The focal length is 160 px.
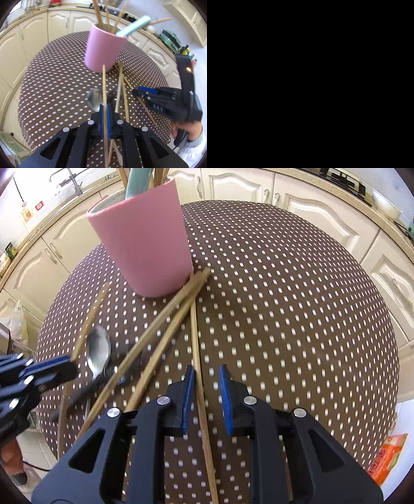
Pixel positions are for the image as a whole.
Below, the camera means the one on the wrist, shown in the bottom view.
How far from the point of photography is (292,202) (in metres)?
0.369

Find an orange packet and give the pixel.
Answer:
[389,456]

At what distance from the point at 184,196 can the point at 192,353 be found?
103.8cm

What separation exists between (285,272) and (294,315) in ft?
0.197

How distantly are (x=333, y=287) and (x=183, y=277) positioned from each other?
7.18 inches

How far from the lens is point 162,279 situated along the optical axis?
0.475 feet

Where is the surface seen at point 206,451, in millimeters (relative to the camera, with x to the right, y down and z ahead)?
(0, 88, 103)

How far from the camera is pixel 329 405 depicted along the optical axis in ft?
0.353

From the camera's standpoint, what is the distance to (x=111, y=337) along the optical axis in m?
0.150

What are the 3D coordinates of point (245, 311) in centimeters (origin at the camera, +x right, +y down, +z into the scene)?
(3.6, -2.3, 15.0)

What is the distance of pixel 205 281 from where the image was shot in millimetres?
166

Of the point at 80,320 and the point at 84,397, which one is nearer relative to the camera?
the point at 84,397

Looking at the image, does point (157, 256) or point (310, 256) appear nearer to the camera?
point (157, 256)

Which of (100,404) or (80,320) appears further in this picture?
(80,320)

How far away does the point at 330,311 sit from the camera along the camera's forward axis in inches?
5.60

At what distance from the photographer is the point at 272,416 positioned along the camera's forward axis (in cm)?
6.5

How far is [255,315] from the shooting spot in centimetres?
14.7

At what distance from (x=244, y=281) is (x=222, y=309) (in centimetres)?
4.3
